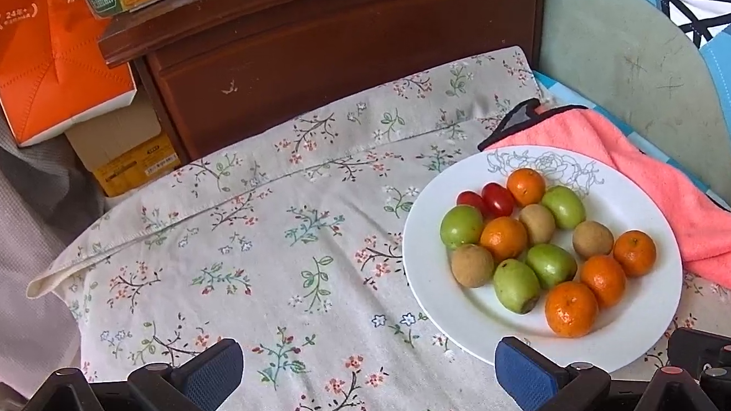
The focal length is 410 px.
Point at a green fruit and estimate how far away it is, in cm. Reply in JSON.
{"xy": [515, 284], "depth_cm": 23.3}
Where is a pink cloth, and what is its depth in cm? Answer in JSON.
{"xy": [719, 248], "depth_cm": 22.7}
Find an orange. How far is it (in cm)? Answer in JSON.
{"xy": [633, 248], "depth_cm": 23.0}
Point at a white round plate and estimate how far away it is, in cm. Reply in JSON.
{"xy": [473, 316], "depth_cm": 24.4}
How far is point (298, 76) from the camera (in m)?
0.369
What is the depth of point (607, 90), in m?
0.400
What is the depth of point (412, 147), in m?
0.380
